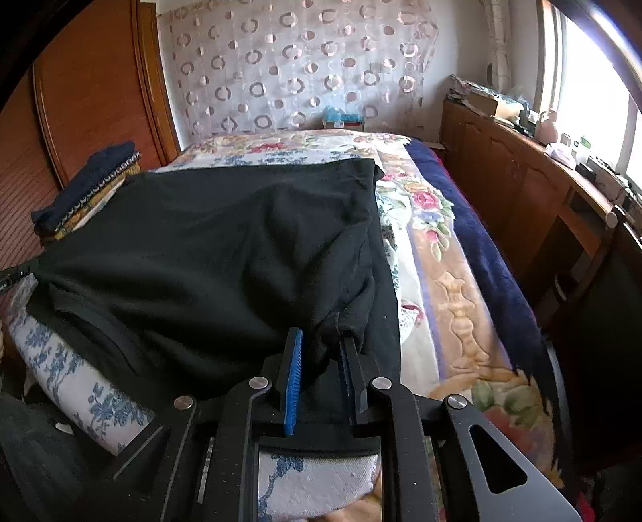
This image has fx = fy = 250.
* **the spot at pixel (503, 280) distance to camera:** 19 inches
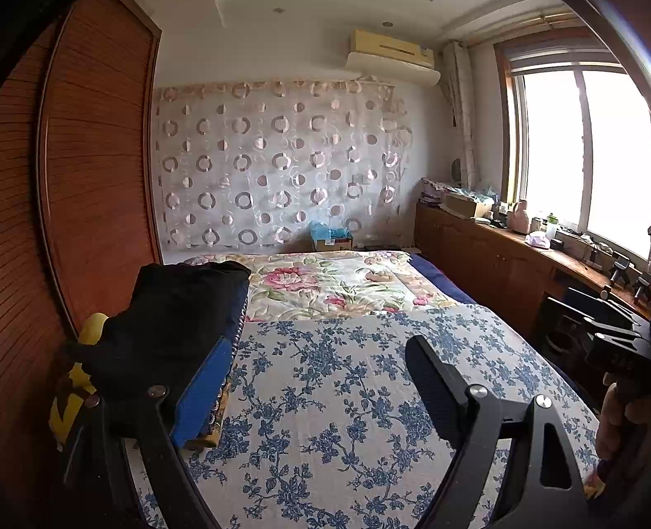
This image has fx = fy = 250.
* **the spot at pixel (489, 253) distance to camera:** 57 inches
